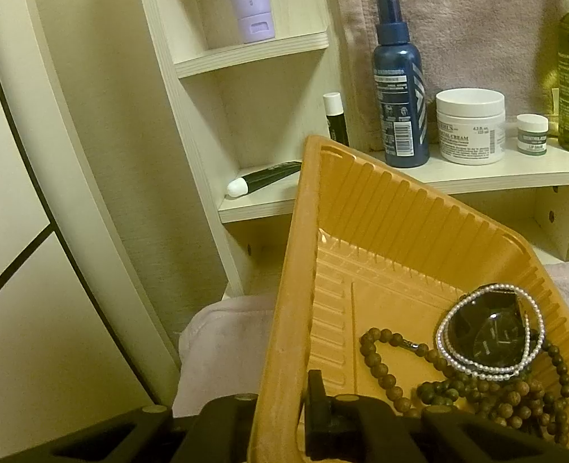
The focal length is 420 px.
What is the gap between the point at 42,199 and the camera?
0.422 m

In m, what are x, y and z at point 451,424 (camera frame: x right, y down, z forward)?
(0.036, 0.041, 0.078)

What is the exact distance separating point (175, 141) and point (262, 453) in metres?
0.391

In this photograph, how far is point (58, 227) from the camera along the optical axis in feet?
1.458

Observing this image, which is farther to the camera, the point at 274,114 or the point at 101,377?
the point at 101,377

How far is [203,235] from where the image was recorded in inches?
19.50

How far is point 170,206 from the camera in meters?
0.477

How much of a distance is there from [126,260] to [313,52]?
12.41 inches

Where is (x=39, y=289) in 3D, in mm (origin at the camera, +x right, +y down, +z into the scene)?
(-268, 56, 399)

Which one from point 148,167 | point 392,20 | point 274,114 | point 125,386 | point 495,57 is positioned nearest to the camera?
point 392,20

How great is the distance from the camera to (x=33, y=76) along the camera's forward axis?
14.02 inches

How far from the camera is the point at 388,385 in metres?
0.215

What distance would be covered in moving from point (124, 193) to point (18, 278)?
159 mm

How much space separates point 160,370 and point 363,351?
426 mm

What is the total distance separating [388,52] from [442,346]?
0.233 m

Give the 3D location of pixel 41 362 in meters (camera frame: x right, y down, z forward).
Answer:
(-0.263, 0.133, 0.380)

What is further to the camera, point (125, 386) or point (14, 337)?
point (125, 386)

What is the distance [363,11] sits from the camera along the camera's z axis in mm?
336

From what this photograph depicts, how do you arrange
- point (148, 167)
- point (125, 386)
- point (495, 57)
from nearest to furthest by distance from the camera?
point (495, 57) < point (148, 167) < point (125, 386)

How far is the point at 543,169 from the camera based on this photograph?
12.46 inches

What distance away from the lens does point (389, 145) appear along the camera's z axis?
0.357m

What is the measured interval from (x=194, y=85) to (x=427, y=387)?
0.949 ft

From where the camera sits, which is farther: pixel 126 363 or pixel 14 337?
pixel 126 363
